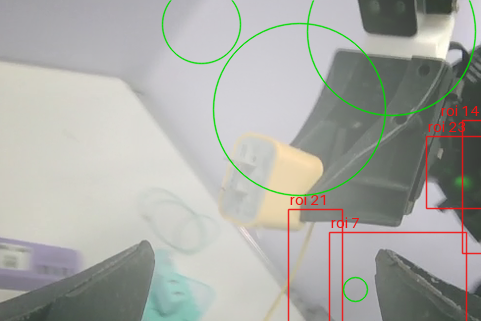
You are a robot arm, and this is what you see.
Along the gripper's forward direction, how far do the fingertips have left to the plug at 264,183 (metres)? 0.040 m forward.
